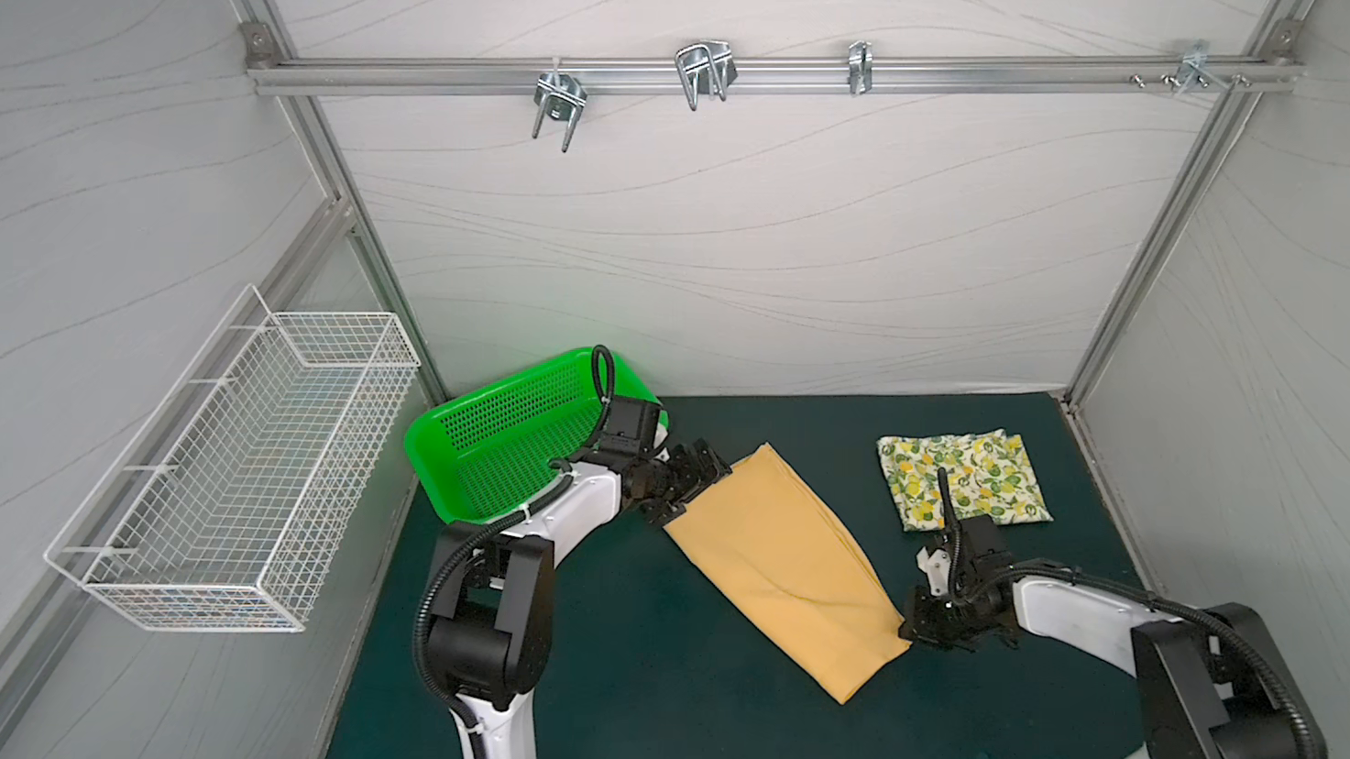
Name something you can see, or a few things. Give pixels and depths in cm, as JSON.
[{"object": "green plastic basket", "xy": [486, 455], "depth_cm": 114.3}, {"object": "white wire basket", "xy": [278, 435], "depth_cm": 75.6}]
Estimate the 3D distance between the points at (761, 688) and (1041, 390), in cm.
79.5
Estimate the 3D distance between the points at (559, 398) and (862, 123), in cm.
66.3
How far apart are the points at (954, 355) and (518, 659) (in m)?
0.973
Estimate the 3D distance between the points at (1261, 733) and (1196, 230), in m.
0.791
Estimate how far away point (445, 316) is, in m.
1.122
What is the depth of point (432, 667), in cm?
53.2
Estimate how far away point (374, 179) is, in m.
0.947
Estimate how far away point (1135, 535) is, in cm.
111.9
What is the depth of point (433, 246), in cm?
102.3
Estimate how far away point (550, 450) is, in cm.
116.1
